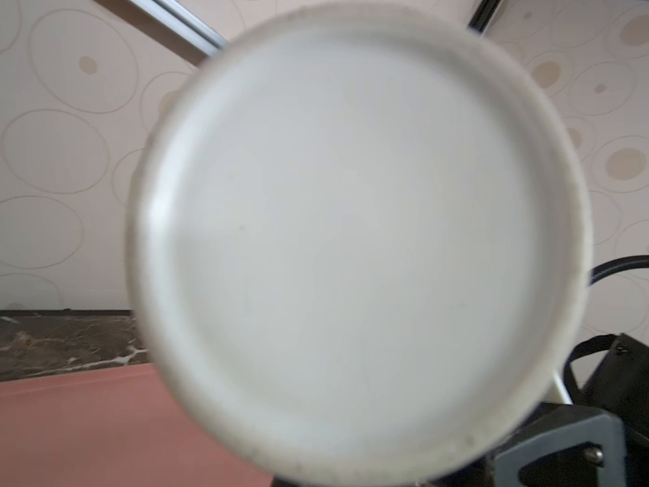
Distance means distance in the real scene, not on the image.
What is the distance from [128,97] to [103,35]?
0.218 feet

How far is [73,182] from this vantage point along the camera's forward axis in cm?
44.5

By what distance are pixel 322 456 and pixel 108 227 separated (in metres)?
0.56

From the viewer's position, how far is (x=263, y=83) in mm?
63

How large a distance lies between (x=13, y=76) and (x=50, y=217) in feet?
0.54

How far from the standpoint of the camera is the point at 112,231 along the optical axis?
19.92 inches

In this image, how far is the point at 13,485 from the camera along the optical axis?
28.3 centimetres

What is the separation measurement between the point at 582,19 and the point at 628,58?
129 millimetres

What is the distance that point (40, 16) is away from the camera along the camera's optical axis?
13.91 inches

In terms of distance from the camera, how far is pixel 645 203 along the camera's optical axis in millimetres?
545

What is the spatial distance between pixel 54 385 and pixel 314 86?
476 millimetres

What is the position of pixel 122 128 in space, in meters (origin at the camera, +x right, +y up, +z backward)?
(-0.278, 0.148, -0.448)

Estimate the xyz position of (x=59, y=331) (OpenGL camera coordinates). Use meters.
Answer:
(-0.366, -0.115, -0.444)

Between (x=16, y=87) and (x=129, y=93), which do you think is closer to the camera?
(x=16, y=87)

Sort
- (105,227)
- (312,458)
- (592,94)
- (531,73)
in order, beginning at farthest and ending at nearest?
(531,73) > (592,94) > (105,227) > (312,458)

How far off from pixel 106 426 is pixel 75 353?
12.0 centimetres

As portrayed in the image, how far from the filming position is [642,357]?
0.648ft

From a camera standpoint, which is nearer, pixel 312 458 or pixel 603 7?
pixel 312 458

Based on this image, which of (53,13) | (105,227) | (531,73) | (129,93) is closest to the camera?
(53,13)

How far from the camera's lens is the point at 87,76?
15.76 inches

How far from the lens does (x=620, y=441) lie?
0.466ft

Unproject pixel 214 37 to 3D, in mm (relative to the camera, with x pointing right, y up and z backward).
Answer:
(-143, 253, -426)

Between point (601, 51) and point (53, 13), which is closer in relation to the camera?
point (53, 13)
